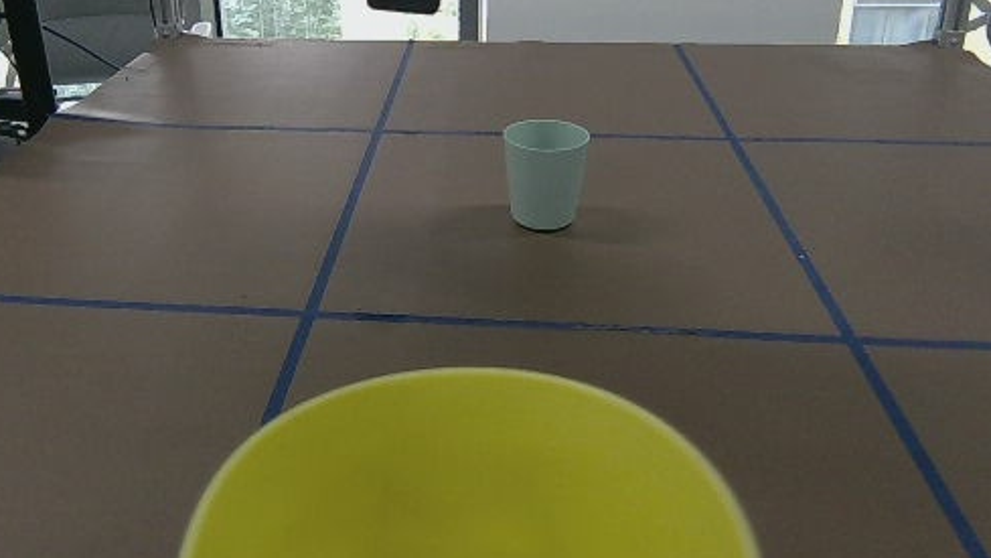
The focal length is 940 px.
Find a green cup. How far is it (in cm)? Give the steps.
Position in the image: (544, 147)
Opposite edges: (546, 120), (546, 230)
Apparent size = 230 − 120 = 110 px
Actual size ≈ 10.4 cm
Distance from the camera = focal length × actual size / apparent size = 940 × 10.4 / 110 = 88.9 cm
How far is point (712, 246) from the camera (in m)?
0.82
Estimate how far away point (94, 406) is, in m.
0.62
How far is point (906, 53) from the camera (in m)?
1.35
